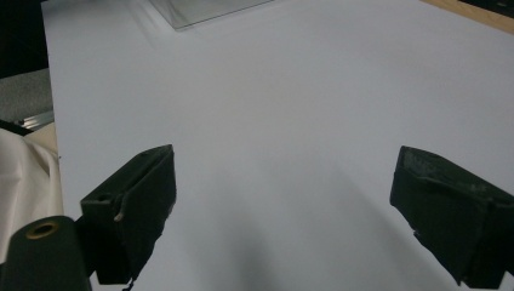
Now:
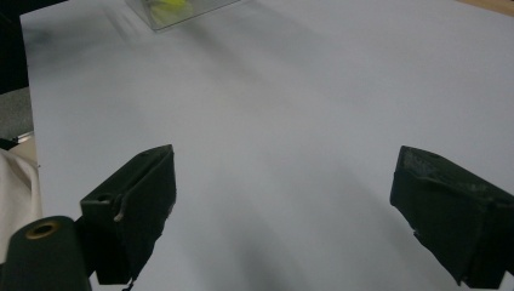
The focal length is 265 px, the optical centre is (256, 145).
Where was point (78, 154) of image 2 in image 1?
[98, 146]
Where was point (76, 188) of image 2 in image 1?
[96, 180]
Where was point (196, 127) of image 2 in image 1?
[213, 129]
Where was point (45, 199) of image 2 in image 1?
[65, 188]
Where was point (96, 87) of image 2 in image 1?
[116, 82]
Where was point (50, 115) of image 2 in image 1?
[71, 106]
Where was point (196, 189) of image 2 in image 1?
[212, 190]
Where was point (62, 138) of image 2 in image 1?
[82, 130]
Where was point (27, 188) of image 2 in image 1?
[46, 174]
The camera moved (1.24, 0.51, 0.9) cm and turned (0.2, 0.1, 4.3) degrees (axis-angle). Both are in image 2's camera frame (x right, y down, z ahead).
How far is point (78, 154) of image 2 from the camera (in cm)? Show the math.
Match in image 1: (98, 146)
Lens distortion: small
Corrected for the turn = (98, 146) rotated by (-0.2, -0.1, -4.3) degrees = (98, 159)
Shift in x = 98 − 78 = 20 px
Pixels from centre = 98 − 256 = -158 px
Depth = (focal length × move right − pixels from centre × move ahead) ÷ shift = (265 × 1.24 − (-158) × 0.9) ÷ 20 = (328.6 − (-142.2)) ÷ 20 = 470.8 ÷ 20 = 23.5 cm
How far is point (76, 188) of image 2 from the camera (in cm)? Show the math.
Match in image 1: (96, 180)
Lens distortion: small
Corrected for the turn = (96, 180) rotated by (-0.2, -0.1, -4.3) degrees = (98, 193)
Shift in x = 98 − 76 = 22 px
Pixels from centre = 98 − 256 = -158 px
Depth = (focal length × move right − pixels from centre × move ahead) ÷ shift = (265 × 1.24 − (-158) × 0.9) ÷ 22 = (328.6 − (-142.2)) ÷ 22 = 470.8 ÷ 22 = 21.4 cm
